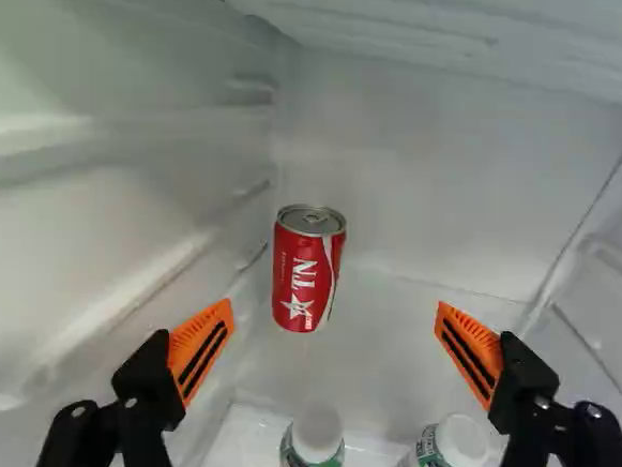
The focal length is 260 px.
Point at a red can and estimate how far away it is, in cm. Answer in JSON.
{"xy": [309, 232], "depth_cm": 18.2}
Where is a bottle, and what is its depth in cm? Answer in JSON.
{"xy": [312, 445], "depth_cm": 19.1}
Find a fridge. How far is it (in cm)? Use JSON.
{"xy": [481, 123], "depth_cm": 26.0}
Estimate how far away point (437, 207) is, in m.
0.304
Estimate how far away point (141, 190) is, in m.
0.136
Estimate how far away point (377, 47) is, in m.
0.200
